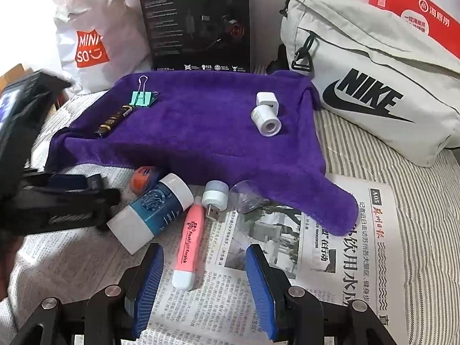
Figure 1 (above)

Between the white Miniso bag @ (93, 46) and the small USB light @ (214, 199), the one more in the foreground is the small USB light.
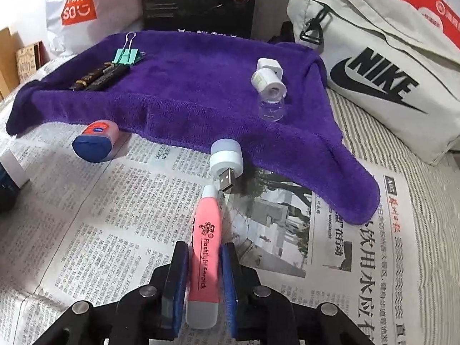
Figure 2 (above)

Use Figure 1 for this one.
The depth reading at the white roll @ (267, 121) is 24.2 centimetres.
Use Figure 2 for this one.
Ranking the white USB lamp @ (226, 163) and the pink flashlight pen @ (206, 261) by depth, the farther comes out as the white USB lamp.
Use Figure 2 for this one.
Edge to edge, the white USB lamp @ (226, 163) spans 2.2 centimetres.
